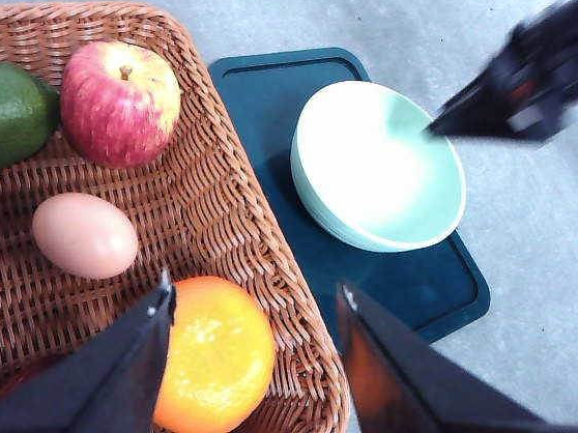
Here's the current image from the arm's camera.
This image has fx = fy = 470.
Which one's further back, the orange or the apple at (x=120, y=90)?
The apple.

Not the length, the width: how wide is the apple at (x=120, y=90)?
I'd say 68 mm.

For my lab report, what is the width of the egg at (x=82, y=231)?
About 58 mm, judging by the image.

